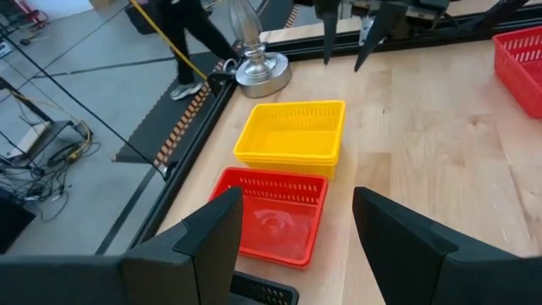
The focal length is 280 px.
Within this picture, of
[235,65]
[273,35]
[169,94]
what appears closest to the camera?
[235,65]

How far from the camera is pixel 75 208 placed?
1923 millimetres

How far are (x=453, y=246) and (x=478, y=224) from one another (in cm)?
32.2

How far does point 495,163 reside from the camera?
351 mm

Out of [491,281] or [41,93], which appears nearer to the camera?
[491,281]

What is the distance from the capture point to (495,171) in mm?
345

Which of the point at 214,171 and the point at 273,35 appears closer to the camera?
the point at 214,171

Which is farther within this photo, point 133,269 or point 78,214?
point 78,214

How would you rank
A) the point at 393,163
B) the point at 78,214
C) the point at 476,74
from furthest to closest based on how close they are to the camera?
the point at 78,214 → the point at 476,74 → the point at 393,163

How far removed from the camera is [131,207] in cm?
176.7

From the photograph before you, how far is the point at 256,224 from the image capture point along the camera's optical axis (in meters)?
0.388

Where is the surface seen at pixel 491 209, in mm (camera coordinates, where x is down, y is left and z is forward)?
(64, -255, 317)

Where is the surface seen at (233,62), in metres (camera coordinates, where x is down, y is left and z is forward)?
(-0.238, 0.102, 0.702)

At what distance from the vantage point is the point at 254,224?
1.280 ft

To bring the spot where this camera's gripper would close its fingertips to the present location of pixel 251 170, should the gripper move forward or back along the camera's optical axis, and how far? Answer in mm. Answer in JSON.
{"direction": "forward", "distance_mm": 272}

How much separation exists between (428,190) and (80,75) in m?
4.471

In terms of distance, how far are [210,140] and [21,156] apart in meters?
2.740

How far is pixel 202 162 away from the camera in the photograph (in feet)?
1.705

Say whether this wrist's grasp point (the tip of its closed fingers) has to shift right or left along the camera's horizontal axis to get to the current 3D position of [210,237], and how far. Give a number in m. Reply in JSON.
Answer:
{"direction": "left", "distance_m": 0.026}

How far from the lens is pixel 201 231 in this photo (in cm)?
6.9

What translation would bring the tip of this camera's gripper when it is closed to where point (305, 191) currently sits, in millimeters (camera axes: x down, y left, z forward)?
(29, -33, 258)

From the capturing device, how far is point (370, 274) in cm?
30.9

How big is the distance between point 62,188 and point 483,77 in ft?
8.702

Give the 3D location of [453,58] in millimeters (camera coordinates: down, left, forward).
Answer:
(-181, -336, 506)

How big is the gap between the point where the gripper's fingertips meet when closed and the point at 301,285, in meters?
0.254

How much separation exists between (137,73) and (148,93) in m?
0.631

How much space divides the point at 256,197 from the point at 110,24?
18.976ft
